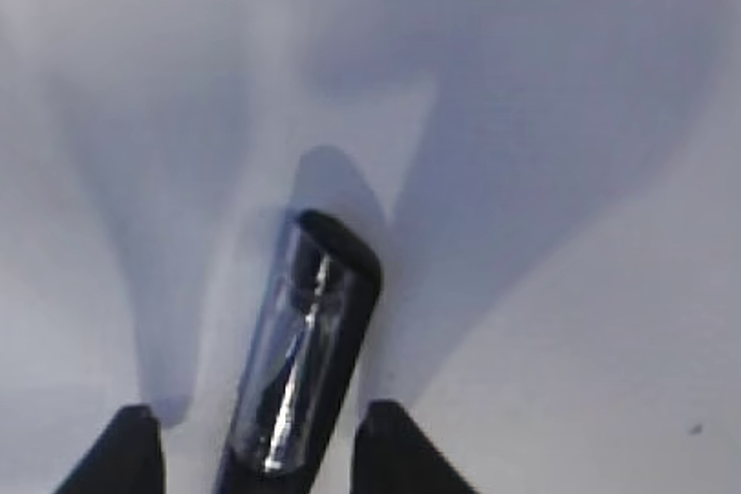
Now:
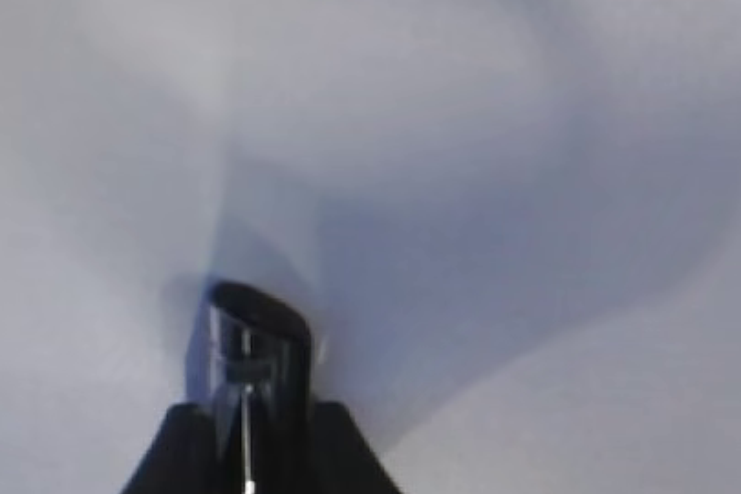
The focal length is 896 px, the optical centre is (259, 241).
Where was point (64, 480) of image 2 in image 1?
out of view
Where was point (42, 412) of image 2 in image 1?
out of view
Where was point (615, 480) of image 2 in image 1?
[506, 317]
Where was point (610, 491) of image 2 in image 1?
[503, 329]
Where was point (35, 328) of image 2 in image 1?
out of view
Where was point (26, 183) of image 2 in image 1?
out of view
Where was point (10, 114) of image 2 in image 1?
out of view
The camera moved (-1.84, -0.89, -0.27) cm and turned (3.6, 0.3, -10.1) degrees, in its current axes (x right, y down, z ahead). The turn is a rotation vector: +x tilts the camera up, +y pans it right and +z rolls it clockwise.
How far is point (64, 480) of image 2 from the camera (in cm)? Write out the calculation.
Match in image 1: out of view, so can't triangulate
Depth by eye ~ 13.1 cm
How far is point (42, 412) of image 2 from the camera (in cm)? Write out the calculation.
Match in image 1: out of view, so can't triangulate
Depth by eye ~ 12.7 cm
